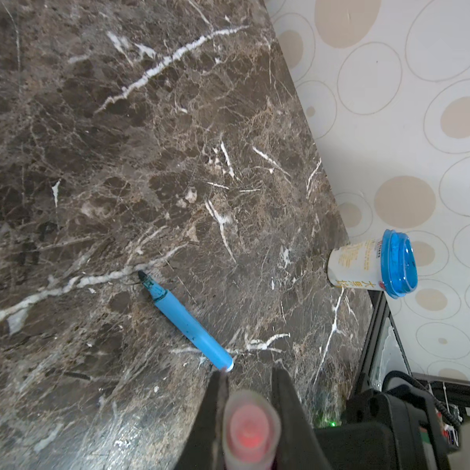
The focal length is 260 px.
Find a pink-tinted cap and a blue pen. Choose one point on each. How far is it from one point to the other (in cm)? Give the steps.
Pink-tinted cap: at (250, 423), depth ~ 6.9 cm
Blue pen: at (169, 306), depth ~ 21.2 cm
Gap in the image plane ~ 6.4 cm
Depth gap = 21.2 - 6.9 = 14.3 cm
Straight-line distance = sqrt(gap in the image plane**2 + depth gap**2) = sqrt(6.4**2 + 14.3**2) = 15.7 cm
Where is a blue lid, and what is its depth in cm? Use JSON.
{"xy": [396, 257], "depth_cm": 36.7}
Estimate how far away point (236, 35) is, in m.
0.349
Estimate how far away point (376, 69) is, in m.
0.440
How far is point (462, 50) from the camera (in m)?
0.378
